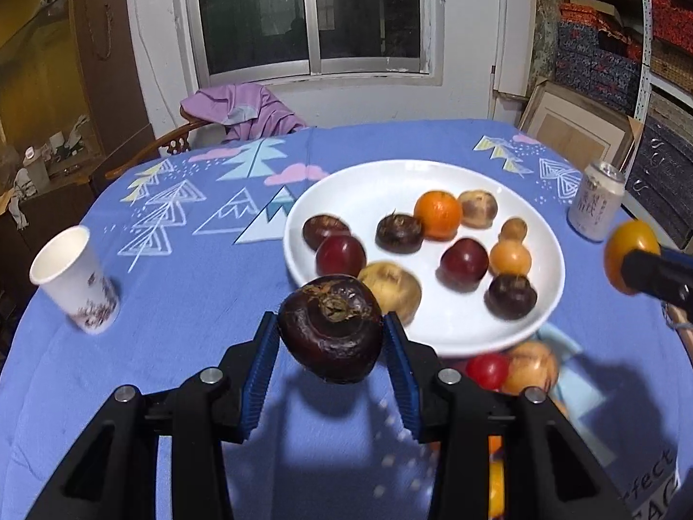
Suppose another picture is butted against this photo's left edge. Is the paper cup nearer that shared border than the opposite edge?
yes
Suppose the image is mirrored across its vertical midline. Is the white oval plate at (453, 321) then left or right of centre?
left
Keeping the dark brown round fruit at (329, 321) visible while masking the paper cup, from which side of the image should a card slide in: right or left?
left
